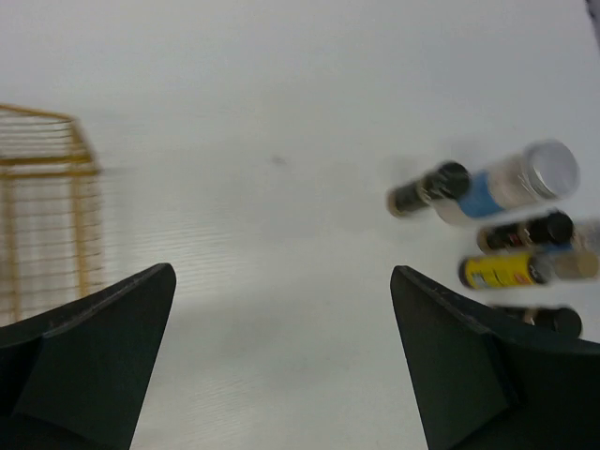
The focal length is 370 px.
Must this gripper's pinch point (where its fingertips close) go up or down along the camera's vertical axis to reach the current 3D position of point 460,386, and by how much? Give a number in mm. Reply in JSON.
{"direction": "down", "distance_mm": 21}

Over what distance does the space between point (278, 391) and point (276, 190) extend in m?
0.22

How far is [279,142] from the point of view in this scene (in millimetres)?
429

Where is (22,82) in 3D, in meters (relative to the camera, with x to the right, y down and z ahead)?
(-0.272, -0.148, 0.359)

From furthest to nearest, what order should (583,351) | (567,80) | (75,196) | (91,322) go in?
(567,80) > (75,196) > (91,322) > (583,351)

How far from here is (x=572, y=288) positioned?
53.0 cm

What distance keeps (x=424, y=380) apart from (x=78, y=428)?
0.10 metres

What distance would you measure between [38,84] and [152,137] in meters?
0.12

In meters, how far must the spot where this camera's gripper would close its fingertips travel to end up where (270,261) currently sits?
0.26

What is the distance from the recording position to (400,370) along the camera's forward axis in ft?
1.40

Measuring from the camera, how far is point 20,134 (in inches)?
13.74

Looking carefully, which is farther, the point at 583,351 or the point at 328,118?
the point at 328,118

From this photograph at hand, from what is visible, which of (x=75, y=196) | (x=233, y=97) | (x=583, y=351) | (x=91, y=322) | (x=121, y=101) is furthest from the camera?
(x=233, y=97)

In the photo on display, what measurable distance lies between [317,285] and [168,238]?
0.17 metres

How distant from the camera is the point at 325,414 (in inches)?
15.51

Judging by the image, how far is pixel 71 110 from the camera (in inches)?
14.49

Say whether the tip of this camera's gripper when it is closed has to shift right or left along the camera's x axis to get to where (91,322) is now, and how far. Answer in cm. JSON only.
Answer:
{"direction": "left", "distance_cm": 4.5}

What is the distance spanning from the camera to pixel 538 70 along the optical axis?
23.01 inches

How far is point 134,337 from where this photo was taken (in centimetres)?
11.4

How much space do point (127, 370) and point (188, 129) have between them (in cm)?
33.5

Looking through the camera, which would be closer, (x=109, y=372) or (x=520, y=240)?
(x=109, y=372)

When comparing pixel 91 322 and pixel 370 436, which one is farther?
pixel 370 436

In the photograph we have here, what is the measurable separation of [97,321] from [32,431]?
0.03 m

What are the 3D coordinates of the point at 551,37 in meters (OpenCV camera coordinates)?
(0.429, -0.324, 0.608)

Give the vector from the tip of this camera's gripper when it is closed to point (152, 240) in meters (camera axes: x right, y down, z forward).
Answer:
(-0.141, -0.007, 0.221)

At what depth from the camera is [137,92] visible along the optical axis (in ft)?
1.28

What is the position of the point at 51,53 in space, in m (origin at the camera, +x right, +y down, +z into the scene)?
(-0.251, -0.181, 0.371)
